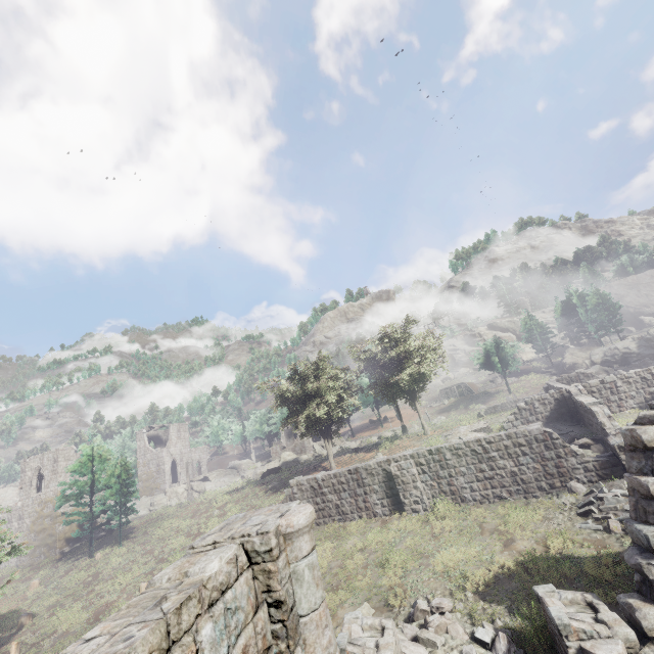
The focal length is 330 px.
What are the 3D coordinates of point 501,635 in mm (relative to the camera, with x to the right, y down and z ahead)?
(4425, 7825, 8305)

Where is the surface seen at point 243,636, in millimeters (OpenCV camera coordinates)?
(-898, 3333, 3525)

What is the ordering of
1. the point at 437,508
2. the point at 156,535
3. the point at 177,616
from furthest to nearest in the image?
1. the point at 156,535
2. the point at 437,508
3. the point at 177,616

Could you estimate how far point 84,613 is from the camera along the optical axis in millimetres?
19500

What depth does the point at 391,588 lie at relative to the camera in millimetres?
12492

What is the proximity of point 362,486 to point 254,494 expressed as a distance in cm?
1646

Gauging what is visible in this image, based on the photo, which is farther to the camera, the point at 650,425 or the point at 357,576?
the point at 357,576

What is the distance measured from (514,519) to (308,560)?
13.1 meters

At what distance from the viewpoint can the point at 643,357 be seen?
1642 inches

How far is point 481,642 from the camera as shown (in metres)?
8.55

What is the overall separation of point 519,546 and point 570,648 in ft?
20.8

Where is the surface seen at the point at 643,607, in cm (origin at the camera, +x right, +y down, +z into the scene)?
(676, 599, 698)

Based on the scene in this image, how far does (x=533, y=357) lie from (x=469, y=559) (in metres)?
78.5

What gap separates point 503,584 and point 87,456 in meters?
36.8

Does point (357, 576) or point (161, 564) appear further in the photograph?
point (161, 564)

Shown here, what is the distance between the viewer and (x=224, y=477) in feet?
164

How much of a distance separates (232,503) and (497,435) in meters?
25.4

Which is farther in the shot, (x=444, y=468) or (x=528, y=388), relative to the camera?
(x=528, y=388)

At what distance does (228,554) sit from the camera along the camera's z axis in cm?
371

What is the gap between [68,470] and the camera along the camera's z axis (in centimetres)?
3111

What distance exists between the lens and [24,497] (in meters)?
37.5

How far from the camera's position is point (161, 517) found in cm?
3519

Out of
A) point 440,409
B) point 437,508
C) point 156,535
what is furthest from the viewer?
point 440,409
